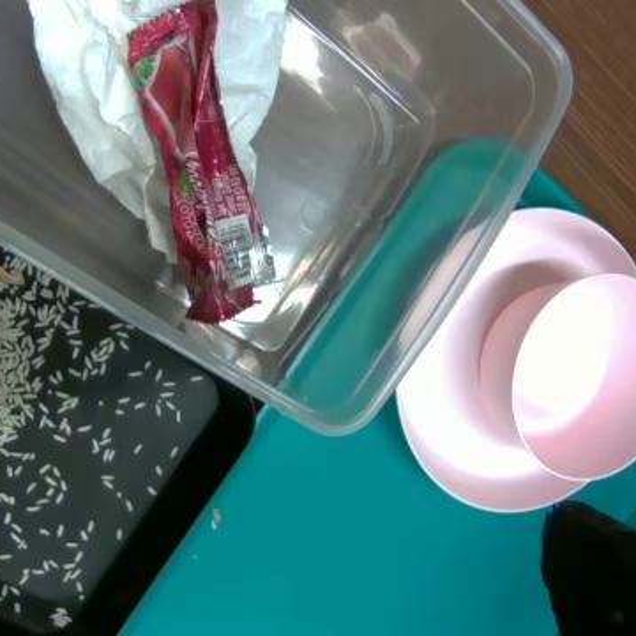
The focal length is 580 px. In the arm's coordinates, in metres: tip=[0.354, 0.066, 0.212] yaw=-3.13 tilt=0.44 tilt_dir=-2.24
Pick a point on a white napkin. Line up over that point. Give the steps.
White napkin: pixel (83, 27)
Where the gripper would land: (152, 337)
Offset right in the image ≈ -0.030 m
Offset up in the image ≈ 0.137 m
Image right, in the arm's axes = (cos(yaw), sin(yaw)) = (cos(-3.13), sin(-3.13)) = (-1.000, -0.012)
Image up, in the arm's axes = (-sin(yaw), cos(yaw)) = (0.012, -1.000)
Move = offset right × image right + offset up × image up = -0.030 × (-1.000, -0.012) + 0.137 × (0.012, -1.000) = (0.032, -0.137) m
Goal = tip + move = (0.354, 0.066) + (0.032, -0.137) = (0.386, -0.071) m
Distance to move = √(0.032² + (-0.137)²) = 0.141 m
Lined up already (within 0.02 m)? 0.141 ≥ 0.02, so no
